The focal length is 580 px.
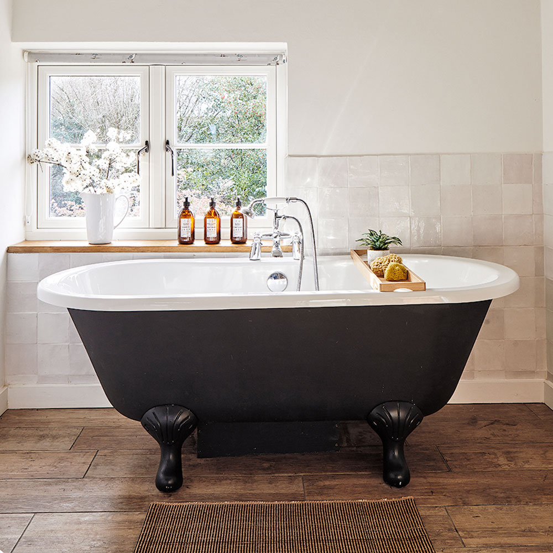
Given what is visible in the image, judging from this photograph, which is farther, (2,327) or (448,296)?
(2,327)

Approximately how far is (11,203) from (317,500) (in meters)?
2.04

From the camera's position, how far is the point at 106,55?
2965mm

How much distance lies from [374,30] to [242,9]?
643mm

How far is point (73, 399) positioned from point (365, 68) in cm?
216

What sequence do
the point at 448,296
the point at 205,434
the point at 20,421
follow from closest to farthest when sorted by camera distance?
1. the point at 448,296
2. the point at 205,434
3. the point at 20,421

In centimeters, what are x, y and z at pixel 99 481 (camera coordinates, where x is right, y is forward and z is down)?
(-65, 211, 75)

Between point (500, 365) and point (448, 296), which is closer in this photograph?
point (448, 296)

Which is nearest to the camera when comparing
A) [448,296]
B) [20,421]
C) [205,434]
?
[448,296]

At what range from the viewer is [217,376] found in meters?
1.94

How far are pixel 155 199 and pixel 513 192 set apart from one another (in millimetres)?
1835

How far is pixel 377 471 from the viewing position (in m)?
2.15

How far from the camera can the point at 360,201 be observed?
2838mm

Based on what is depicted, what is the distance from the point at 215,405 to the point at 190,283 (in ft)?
2.59

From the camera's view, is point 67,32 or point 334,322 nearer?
point 334,322

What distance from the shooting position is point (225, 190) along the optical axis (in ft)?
10.3

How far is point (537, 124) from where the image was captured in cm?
281

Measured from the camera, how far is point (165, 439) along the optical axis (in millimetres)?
2016

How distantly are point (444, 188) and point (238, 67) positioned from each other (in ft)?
4.14

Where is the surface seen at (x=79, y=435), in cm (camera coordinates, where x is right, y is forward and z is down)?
(-86, 252, 70)

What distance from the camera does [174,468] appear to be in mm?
2031

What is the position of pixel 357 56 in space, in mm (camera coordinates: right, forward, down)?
(392, 2789, -1065)

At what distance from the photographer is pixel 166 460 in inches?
80.0
